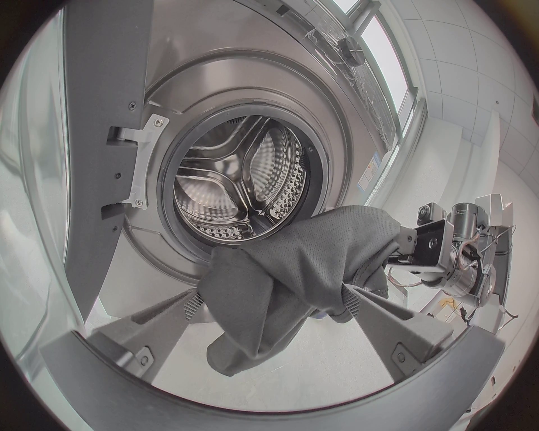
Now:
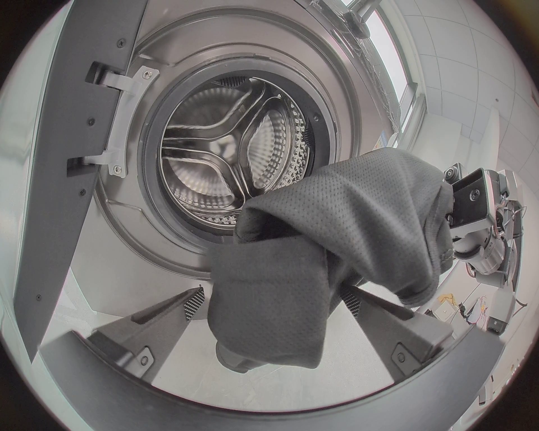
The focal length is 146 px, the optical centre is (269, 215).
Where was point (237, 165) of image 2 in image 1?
[240, 181]
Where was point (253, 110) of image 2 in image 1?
[255, 130]
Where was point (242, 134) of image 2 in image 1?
[244, 153]
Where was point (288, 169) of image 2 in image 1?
[288, 183]
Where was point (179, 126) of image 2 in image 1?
hidden
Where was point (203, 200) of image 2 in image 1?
[209, 211]
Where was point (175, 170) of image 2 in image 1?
[182, 185]
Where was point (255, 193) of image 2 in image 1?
[257, 205]
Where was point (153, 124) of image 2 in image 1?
[168, 167]
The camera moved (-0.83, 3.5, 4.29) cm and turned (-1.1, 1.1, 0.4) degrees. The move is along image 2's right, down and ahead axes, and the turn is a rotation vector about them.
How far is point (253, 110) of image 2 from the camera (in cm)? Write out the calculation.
Match in image 1: (255, 130)
Lens distortion: too large to triangulate
Depth by eye ~ 40.6 cm
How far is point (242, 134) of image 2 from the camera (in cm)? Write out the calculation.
Match in image 1: (244, 153)
Lens distortion: too large to triangulate
Depth by eye ~ 42.2 cm
